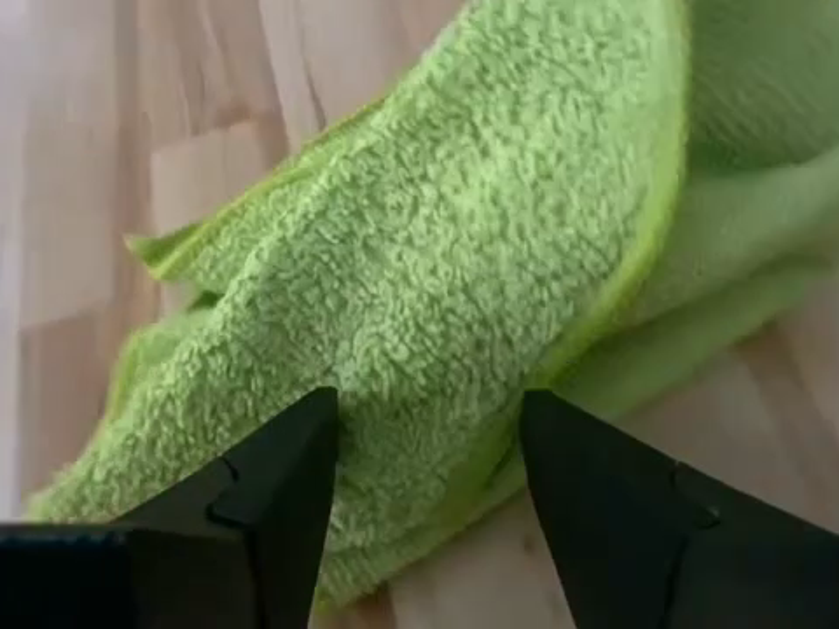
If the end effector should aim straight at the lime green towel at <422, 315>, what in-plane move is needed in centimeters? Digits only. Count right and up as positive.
[-0.4, +2.2]
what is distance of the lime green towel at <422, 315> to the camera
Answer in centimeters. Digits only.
10.0
